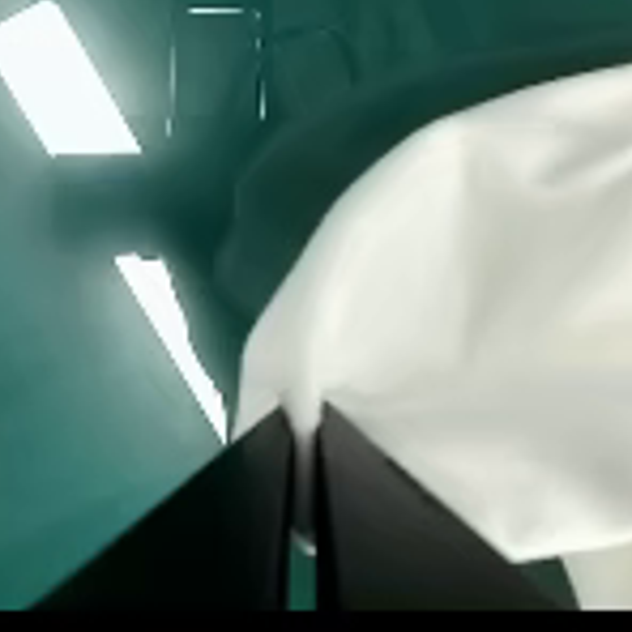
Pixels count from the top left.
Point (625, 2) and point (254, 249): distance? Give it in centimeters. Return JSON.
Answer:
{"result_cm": 9.1}
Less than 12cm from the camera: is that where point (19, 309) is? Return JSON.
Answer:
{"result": false}
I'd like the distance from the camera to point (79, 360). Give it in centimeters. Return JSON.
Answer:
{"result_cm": 22.2}
